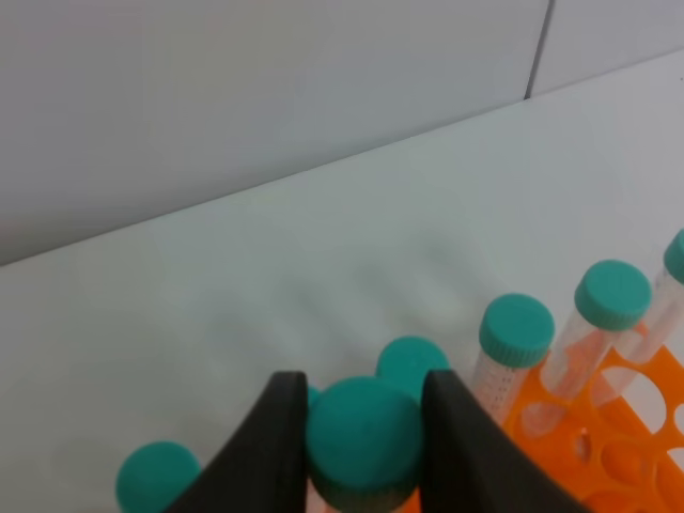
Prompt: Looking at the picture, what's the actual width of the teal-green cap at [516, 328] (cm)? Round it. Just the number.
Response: 2

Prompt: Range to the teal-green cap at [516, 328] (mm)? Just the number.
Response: 218

